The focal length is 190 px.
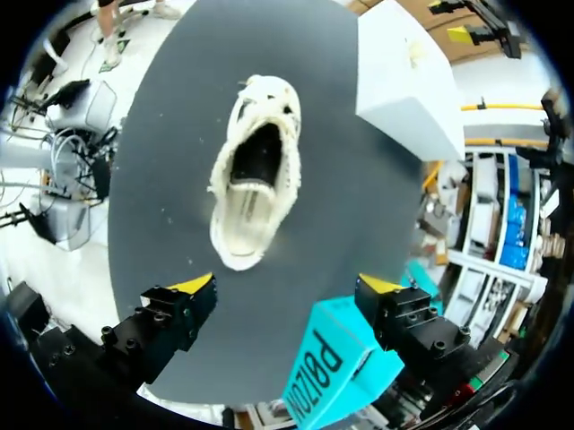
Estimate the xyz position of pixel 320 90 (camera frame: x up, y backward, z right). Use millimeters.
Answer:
(221, -289, 58)

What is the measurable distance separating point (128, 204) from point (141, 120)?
0.407 ft

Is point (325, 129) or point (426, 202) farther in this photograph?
point (426, 202)

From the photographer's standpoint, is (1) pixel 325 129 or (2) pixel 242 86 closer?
(2) pixel 242 86

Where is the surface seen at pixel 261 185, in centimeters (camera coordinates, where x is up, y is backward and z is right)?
(2.7, -18.9, -2.7)

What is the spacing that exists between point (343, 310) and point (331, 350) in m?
0.084

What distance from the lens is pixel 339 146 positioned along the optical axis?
0.321 meters

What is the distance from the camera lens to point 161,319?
2.20 inches

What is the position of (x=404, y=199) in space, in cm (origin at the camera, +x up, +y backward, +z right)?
(3.5, -41.6, 29.0)

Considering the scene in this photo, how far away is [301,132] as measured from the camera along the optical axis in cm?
28.8

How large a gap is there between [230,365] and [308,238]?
0.323 m

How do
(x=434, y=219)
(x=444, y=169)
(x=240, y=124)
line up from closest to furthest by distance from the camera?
1. (x=240, y=124)
2. (x=434, y=219)
3. (x=444, y=169)

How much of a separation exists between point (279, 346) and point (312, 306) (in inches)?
4.60

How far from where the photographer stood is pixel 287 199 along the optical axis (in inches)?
7.82

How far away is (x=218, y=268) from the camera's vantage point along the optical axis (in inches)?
10.49

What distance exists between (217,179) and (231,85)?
18.0 cm

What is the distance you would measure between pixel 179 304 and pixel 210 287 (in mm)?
34

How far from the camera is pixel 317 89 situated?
0.286 m

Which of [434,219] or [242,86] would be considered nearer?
[242,86]

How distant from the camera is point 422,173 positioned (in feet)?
1.457

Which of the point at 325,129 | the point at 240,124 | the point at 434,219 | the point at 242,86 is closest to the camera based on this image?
the point at 240,124

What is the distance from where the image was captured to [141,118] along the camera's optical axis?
0.189 m

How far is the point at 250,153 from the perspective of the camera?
0.633 ft
